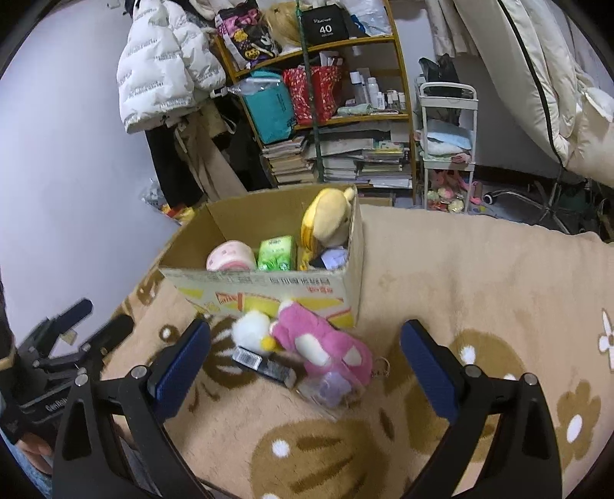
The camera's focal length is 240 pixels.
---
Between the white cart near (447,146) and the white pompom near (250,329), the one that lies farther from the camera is the white cart.
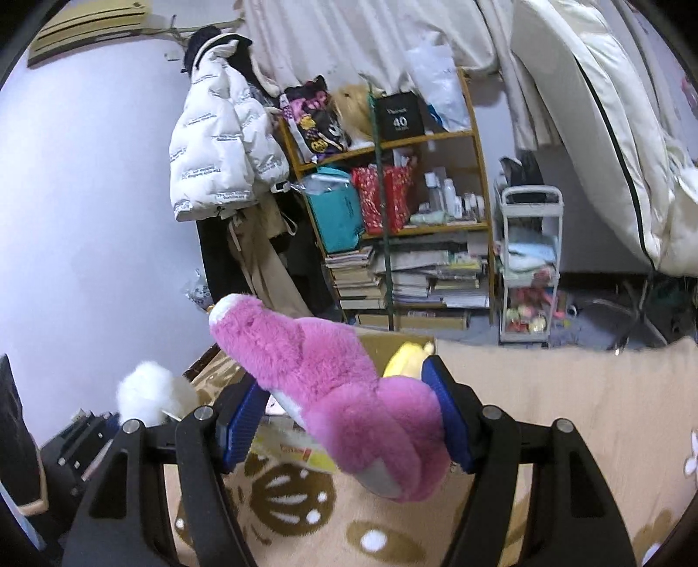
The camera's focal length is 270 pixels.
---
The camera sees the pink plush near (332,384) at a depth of 9 centimetres.
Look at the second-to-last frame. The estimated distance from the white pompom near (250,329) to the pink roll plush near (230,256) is 12 centimetres.
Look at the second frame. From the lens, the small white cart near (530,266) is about 68 centimetres away.
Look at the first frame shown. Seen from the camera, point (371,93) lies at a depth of 78 centimetres.
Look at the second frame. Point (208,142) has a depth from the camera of 70 centimetres.
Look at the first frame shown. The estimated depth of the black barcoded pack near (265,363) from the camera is 22 centimetres.
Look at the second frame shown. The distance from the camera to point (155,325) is 102 centimetres.
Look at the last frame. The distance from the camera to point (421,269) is 104 centimetres.
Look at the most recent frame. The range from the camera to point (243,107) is 78 centimetres.
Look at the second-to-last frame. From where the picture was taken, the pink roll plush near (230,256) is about 32 centimetres away.
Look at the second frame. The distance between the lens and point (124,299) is 89 centimetres.
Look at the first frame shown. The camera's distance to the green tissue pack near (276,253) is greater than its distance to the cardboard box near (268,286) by 11 centimetres.
